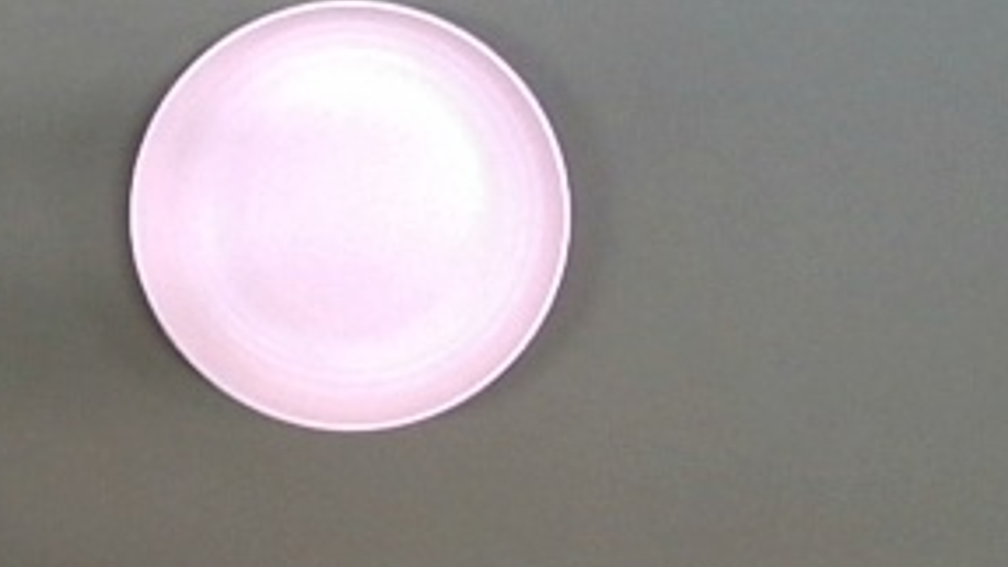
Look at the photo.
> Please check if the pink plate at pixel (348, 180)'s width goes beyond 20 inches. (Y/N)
N
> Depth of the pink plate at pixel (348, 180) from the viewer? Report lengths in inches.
It's roughly 24.5 inches from the lens.
